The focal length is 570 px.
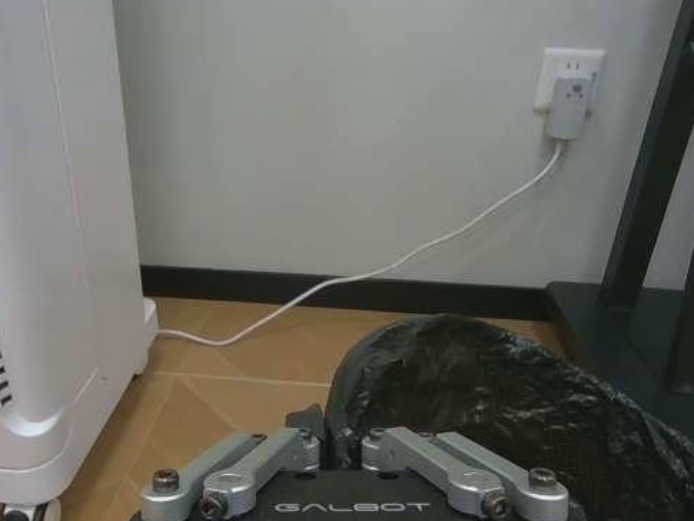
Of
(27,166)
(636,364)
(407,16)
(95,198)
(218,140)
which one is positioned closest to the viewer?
(27,166)

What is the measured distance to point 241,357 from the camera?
830mm

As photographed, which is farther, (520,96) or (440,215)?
(440,215)

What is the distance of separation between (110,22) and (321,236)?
0.470 meters

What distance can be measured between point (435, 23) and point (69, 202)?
0.571 meters

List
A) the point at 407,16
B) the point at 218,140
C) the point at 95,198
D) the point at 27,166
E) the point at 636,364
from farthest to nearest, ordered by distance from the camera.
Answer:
the point at 218,140, the point at 407,16, the point at 636,364, the point at 95,198, the point at 27,166

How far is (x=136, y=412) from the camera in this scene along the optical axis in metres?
0.694

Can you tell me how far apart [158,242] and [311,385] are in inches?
15.41

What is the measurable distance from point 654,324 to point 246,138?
25.83 inches

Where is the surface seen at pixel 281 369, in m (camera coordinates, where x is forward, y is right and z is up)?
(0.806, -0.096, -0.160)

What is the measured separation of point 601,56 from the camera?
0.826 m

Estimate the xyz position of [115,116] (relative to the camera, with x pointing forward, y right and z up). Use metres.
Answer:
(0.595, -0.249, 0.154)

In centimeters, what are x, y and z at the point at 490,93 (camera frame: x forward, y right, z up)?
(85.4, 20.8, 24.3)

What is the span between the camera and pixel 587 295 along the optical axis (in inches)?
35.10

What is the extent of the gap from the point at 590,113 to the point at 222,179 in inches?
22.29

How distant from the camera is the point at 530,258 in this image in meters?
0.953

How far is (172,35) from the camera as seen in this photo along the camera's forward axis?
2.716ft

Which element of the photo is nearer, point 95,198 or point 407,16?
point 95,198

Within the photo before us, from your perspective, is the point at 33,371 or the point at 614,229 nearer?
the point at 33,371

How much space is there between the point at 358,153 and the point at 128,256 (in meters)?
0.402

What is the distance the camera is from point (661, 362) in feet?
2.369

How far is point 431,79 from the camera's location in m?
0.848

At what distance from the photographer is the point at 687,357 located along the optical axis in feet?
2.142
